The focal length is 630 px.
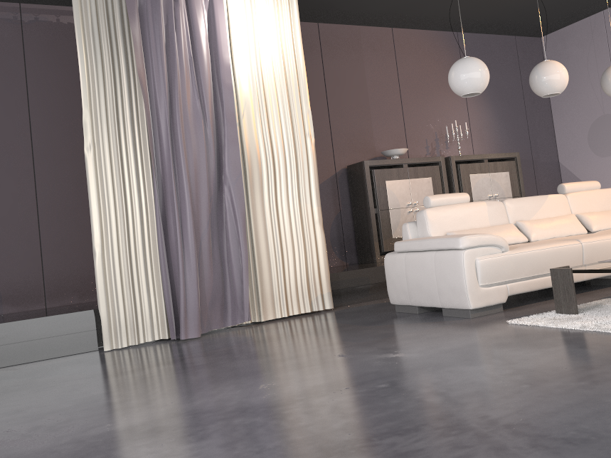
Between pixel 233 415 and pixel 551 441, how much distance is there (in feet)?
3.86

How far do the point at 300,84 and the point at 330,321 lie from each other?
2.09 meters

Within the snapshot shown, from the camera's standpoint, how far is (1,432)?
263cm

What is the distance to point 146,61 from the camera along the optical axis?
4.75m

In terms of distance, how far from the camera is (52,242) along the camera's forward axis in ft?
18.3

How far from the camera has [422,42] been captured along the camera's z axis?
7.53 m

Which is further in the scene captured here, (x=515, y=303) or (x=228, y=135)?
(x=228, y=135)

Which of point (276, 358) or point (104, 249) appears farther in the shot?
point (104, 249)

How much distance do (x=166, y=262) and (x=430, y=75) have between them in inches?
173

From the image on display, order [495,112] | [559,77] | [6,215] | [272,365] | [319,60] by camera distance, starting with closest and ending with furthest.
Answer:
[272,365], [559,77], [6,215], [319,60], [495,112]

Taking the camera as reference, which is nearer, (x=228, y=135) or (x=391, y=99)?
(x=228, y=135)

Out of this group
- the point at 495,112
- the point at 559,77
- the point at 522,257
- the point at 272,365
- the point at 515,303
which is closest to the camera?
the point at 272,365

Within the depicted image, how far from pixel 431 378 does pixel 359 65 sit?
16.8 ft

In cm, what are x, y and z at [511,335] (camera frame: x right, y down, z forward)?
(109, 56, 333)

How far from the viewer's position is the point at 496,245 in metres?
4.13

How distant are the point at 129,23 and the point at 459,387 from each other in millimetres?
3799

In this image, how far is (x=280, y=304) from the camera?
5222mm

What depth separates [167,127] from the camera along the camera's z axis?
186 inches

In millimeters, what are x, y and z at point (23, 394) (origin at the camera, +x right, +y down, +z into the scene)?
(-1465, 858, 3381)

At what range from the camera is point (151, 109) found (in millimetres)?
4750

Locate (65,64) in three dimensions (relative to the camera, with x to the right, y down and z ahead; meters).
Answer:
(-2.18, -1.49, 5.70)

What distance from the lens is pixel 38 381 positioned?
3.71 meters

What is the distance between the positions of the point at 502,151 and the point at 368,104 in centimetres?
204
